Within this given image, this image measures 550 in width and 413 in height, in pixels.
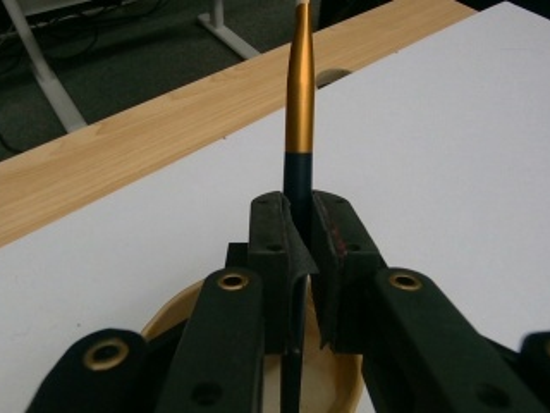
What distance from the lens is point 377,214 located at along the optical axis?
0.254 metres

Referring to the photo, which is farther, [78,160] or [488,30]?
[488,30]

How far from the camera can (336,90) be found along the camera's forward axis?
331 millimetres

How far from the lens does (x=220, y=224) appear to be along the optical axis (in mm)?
241

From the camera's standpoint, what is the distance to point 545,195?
27.2cm

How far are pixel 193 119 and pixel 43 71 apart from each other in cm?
135.3

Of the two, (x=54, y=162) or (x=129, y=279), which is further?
(x=54, y=162)

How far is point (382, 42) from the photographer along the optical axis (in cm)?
41.8

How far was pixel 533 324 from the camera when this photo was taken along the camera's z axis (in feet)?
0.704

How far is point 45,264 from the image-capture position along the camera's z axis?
0.218 meters

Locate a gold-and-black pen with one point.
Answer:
[301,104]

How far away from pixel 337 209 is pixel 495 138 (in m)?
0.266

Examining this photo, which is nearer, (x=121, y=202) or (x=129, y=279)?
(x=129, y=279)

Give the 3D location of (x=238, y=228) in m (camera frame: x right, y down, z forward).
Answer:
(-0.024, 0.014, 0.241)

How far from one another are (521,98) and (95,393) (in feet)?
1.292

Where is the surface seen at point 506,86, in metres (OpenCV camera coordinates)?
(0.209, -0.109, 0.345)

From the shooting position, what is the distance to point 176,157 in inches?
11.85
